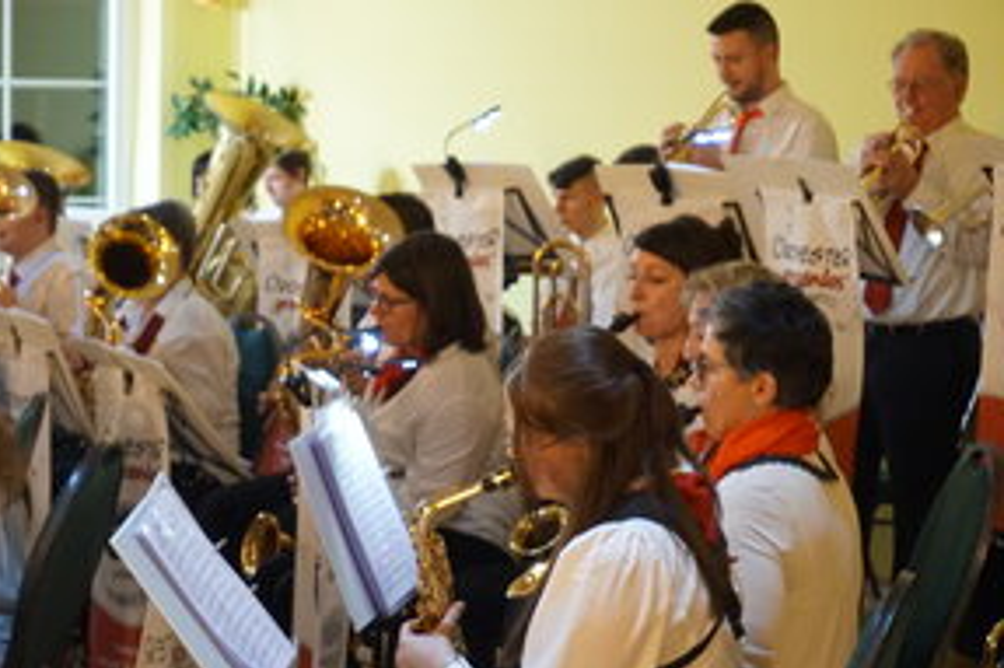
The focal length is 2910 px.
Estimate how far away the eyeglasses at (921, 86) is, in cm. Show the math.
Edge pixels: (891, 86), (950, 86)
Actual size ≈ 13.4 cm
Size in the image = 950 - 891 = 59 px
Distance = focal length * actual size / size in the image = 2910 * 13.4 / 59 = 660.9 cm
